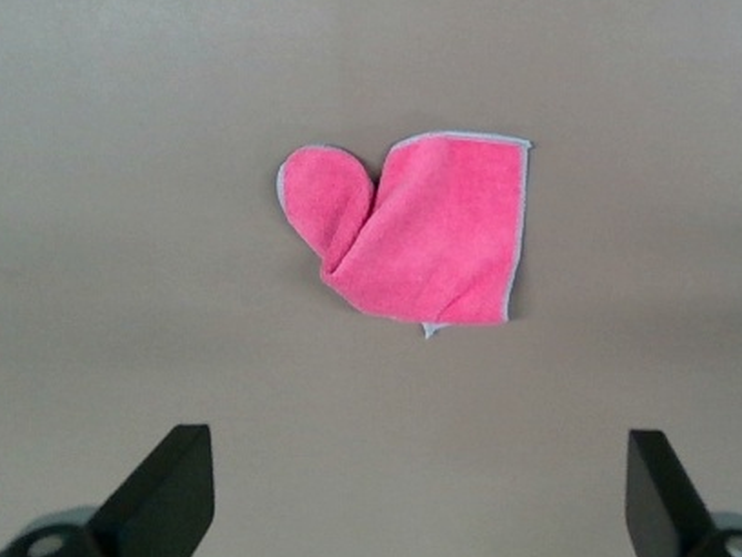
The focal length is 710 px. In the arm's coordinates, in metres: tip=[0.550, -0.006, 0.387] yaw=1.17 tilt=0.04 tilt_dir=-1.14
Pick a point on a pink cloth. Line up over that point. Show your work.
Pink cloth: at (422, 248)
Spot straight below the gripper: (467, 191)
Error right in the image ≈ -0.034 m
Error up in the image ≈ -0.043 m
Image right, in the arm's axes = (cos(yaw), sin(yaw)) = (cos(1.17), sin(1.17)) = (0.390, 0.921)
Image up, in the arm's axes = (-sin(yaw), cos(yaw)) = (-0.921, 0.390)
Move = error right × image right + error up × image up = -0.034 × (0.390, 0.921) + (-0.043) × (-0.921, 0.390) = (0.026, -0.048) m
Goal = tip + move = (0.550, -0.006) + (0.026, -0.048) = (0.576, -0.054) m
Length of the move = √(0.026² + (-0.048)²) = 0.055 m
Already lined up (within 0.02 m)? 0.055 ≥ 0.02, so no
